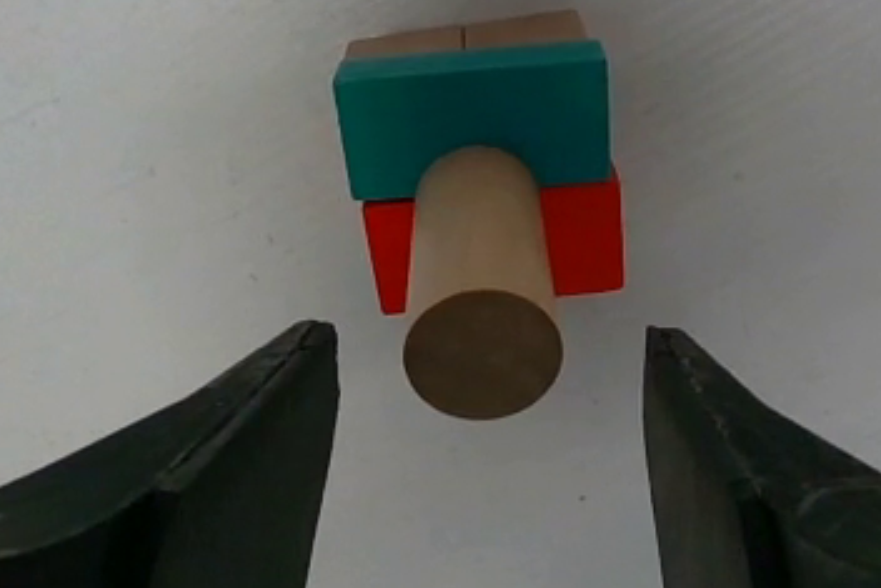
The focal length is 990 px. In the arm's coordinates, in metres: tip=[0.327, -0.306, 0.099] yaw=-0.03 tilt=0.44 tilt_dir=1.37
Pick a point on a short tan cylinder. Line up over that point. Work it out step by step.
Short tan cylinder: pixel (481, 354)
Spot straight below the gripper: (486, 347)
Gap right in the image: about 0.000 m
Gap up in the image: about 0.001 m
Image right, in the arm's axes = (cos(yaw), sin(yaw)) = (cos(-0.03), sin(-0.03)) = (1.000, -0.030)
Image up, in the arm's axes = (-sin(yaw), cos(yaw)) = (0.030, 1.000)
Move = gap right * image right + gap up * image up = 0.000 * (1.000, -0.030) + 0.001 * (0.030, 1.000) = (0.000, 0.001) m
Target = tip + move = (0.327, -0.306) + (0.000, 0.001) = (0.327, -0.305) m
Distance to move = sqrt(0.000^2 + 0.001^2) = 0.001 m
Lined up before moving (within 0.02 m)? 0.001 < 0.02, so yes
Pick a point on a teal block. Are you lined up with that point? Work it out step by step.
Teal block: pixel (531, 101)
Spot straight below the gripper: (486, 347)
Gap right in the image: about 0.011 m
Gap up in the image: about 0.023 m
Image right, in the arm's axes = (cos(yaw), sin(yaw)) = (cos(-0.03), sin(-0.03)) = (1.000, -0.030)
Image up, in the arm's axes = (-sin(yaw), cos(yaw)) = (0.030, 1.000)
Move = gap right * image right + gap up * image up = 0.011 * (1.000, -0.030) + 0.023 * (0.030, 1.000) = (0.012, 0.023) m
Target = tip + move = (0.327, -0.306) + (0.012, 0.023) = (0.339, -0.283) m
Distance to move = sqrt(0.012^2 + 0.023^2) = 0.026 m
Lined up (within 0.02 m)? 0.026 >= 0.02, so no
